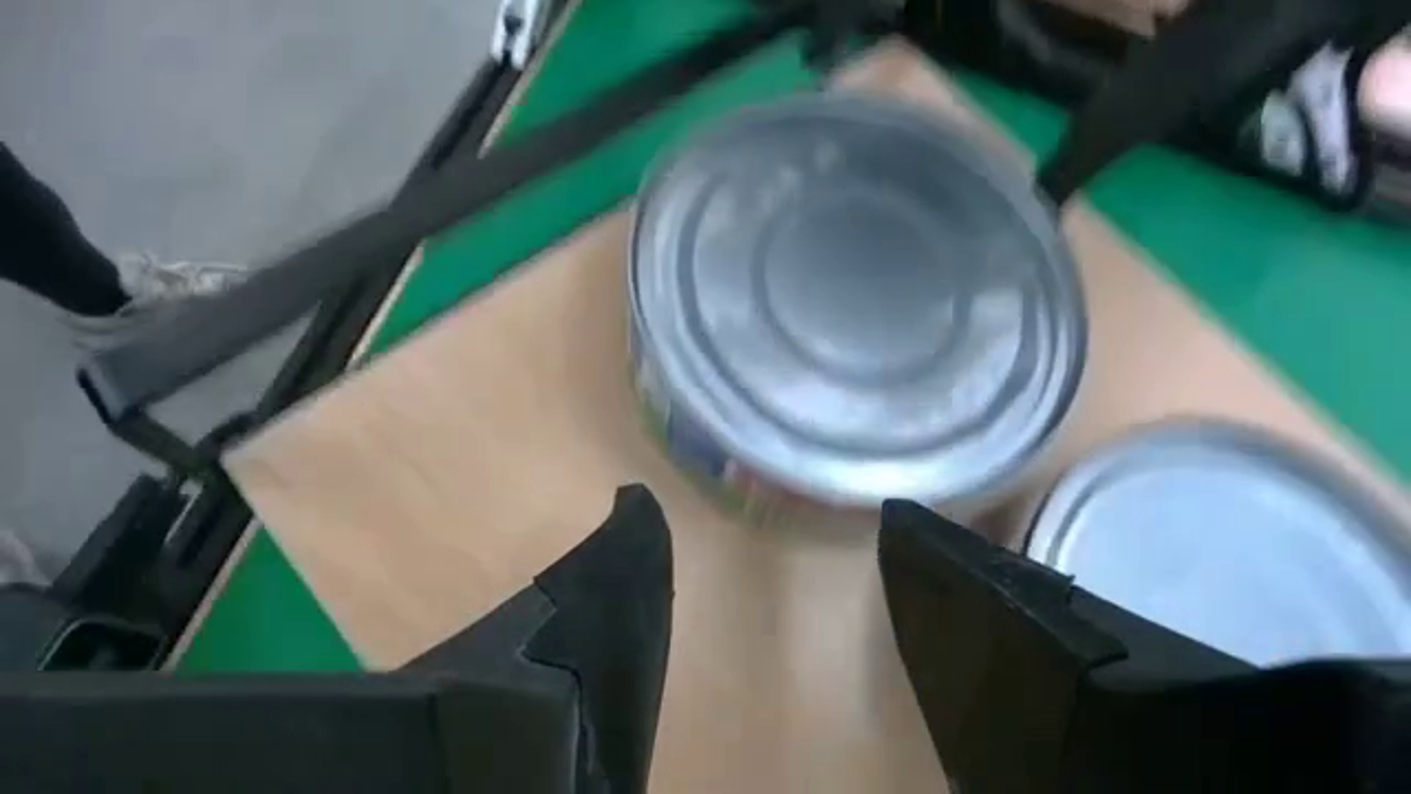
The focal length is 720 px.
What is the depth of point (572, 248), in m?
0.16
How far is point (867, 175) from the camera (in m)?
0.14
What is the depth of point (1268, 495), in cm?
12.6
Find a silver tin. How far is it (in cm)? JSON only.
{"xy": [860, 320], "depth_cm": 12.5}
